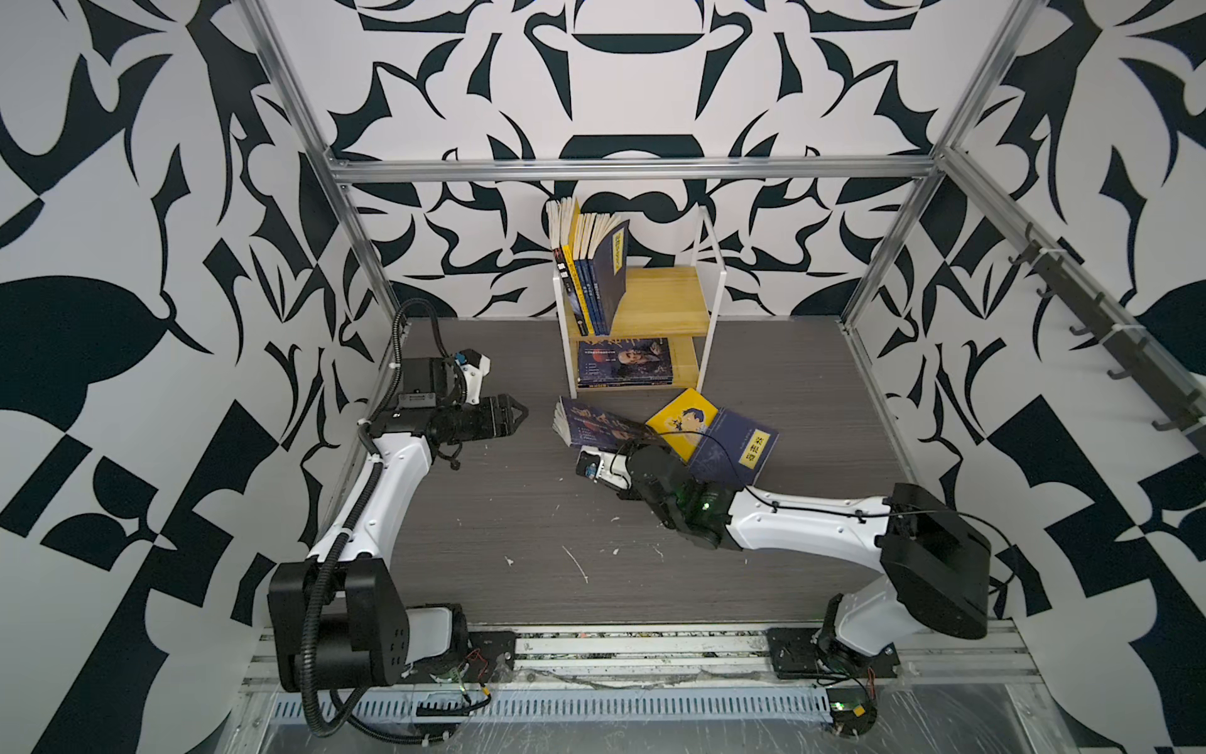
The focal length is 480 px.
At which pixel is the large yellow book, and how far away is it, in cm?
(570, 247), 78.9 cm
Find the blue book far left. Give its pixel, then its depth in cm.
(592, 240), 82.0 cm
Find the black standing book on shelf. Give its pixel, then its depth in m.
(557, 232), 0.792 m
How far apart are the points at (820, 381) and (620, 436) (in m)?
0.558
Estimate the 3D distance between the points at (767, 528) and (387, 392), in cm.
52.4
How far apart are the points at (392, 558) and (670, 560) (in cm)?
52.2
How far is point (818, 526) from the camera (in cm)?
51.2
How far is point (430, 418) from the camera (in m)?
0.602
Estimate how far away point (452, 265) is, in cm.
115.6
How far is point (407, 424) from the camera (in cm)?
59.0
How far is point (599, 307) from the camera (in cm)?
87.0
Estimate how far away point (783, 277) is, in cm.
120.0
